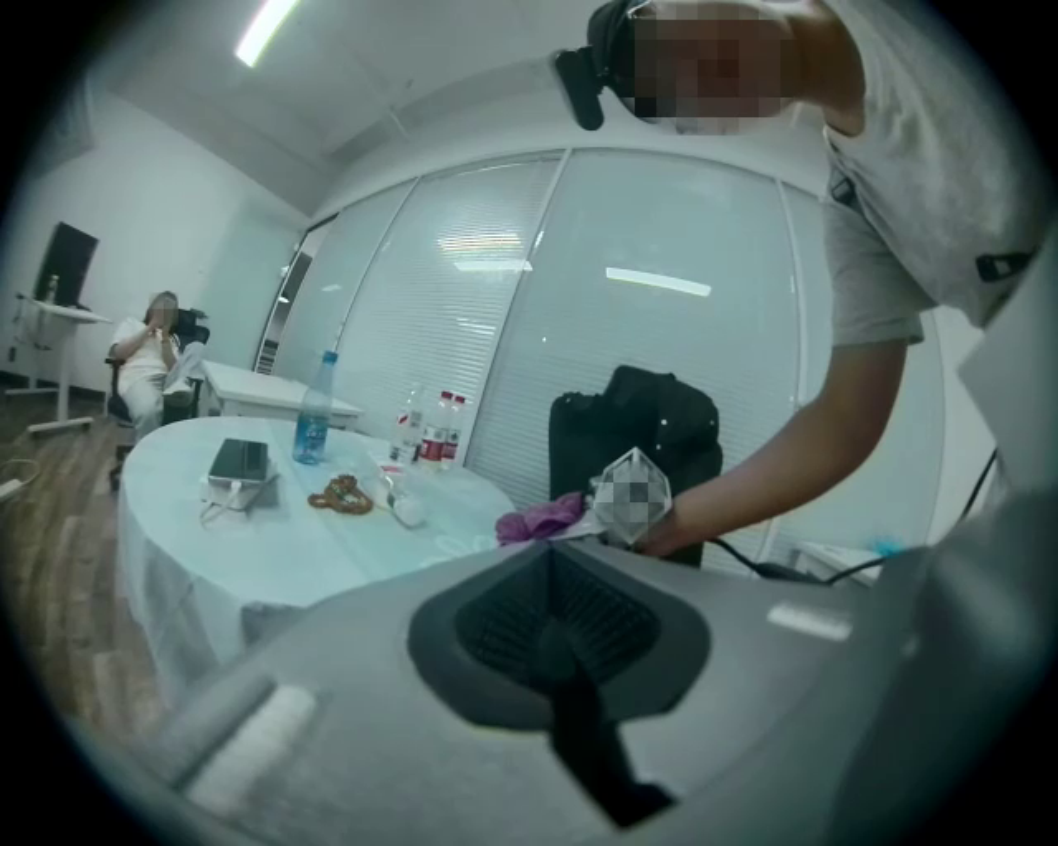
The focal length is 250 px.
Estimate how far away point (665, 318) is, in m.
0.790
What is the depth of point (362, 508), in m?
0.331
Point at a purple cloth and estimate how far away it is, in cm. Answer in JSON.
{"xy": [541, 521], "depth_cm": 32.3}
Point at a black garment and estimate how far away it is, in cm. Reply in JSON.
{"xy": [645, 410], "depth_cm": 59.6}
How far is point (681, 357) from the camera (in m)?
0.764
